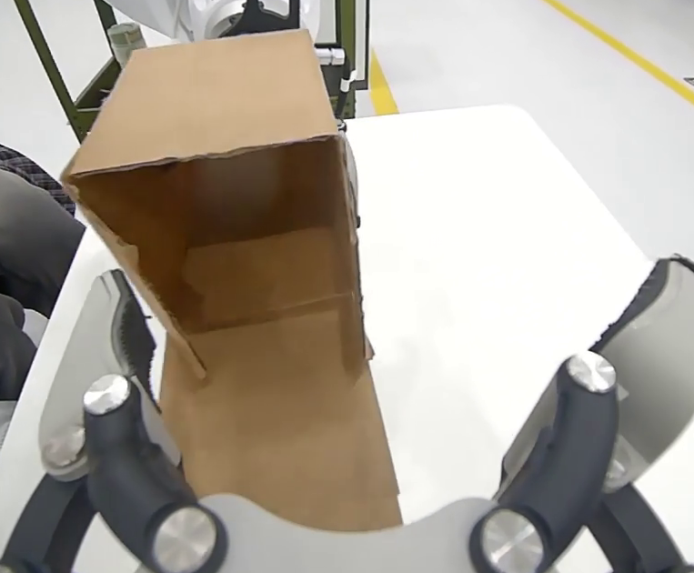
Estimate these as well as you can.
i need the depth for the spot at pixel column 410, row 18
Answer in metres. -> 2.303 meters
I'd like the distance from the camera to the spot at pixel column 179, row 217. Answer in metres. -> 0.200 meters
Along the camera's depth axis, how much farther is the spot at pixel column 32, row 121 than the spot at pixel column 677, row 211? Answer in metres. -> 0.389 meters
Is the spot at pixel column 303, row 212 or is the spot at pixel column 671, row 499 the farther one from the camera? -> the spot at pixel column 671, row 499
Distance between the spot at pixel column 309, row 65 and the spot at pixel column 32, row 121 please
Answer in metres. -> 2.071 meters
